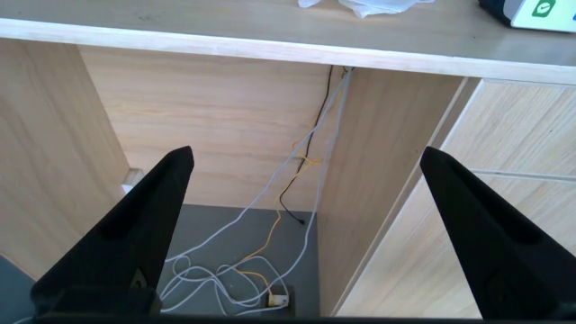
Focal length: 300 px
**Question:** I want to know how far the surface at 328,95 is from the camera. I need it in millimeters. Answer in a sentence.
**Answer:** The surface at 328,95 lies at roughly 830 millimeters from the camera.

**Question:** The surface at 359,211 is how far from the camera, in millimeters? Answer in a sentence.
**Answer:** The distance from the camera to the surface at 359,211 is 633 millimeters.

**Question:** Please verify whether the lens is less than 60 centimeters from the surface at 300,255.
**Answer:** nope

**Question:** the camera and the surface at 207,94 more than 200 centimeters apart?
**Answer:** nope

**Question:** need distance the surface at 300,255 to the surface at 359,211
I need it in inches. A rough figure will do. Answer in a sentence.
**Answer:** Going straight from the surface at 300,255 to the surface at 359,211 covers 21 inches.

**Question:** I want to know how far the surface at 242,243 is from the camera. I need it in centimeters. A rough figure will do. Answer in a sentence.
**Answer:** The z-distance from the camera to the surface at 242,243 is 114 centimeters.

